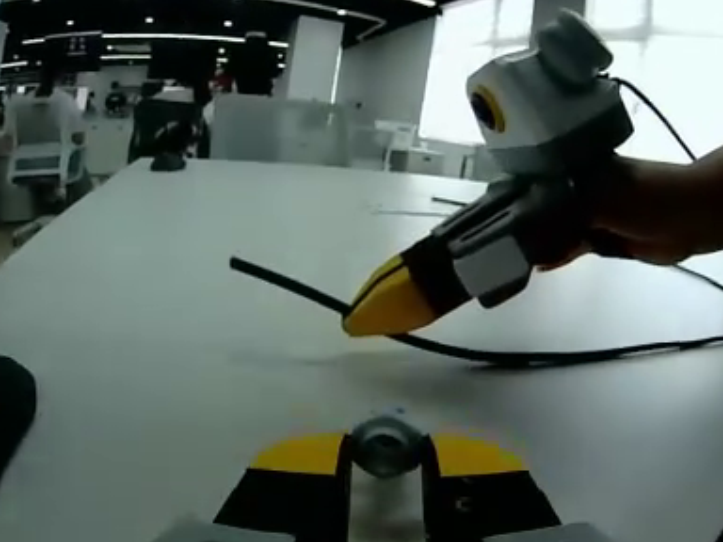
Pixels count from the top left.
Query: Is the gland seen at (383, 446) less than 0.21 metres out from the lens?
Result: yep
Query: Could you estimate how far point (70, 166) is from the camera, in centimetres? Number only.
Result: 221.1
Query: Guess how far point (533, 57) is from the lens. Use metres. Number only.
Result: 0.155
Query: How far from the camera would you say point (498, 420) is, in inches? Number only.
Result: 7.2
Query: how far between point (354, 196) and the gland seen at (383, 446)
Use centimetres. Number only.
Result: 64.1
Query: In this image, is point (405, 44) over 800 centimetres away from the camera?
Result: nope
